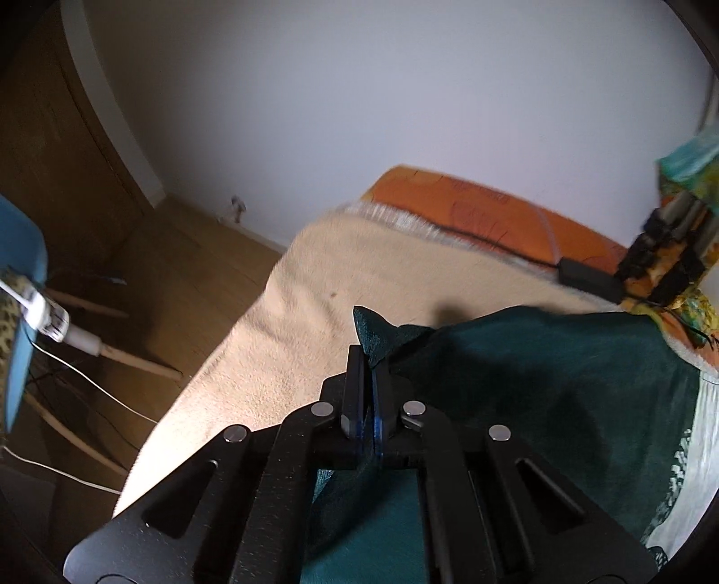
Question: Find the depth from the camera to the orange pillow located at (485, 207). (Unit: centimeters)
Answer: The depth is 22 centimeters.

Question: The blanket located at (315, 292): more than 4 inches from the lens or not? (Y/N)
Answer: Y

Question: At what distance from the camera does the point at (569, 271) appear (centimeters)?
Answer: Its depth is about 17 centimeters.

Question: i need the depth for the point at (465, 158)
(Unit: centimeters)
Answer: Estimated at 24 centimeters.

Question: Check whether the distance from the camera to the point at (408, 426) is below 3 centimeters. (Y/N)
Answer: N

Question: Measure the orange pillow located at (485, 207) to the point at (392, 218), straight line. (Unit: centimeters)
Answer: Approximately 9 centimeters.

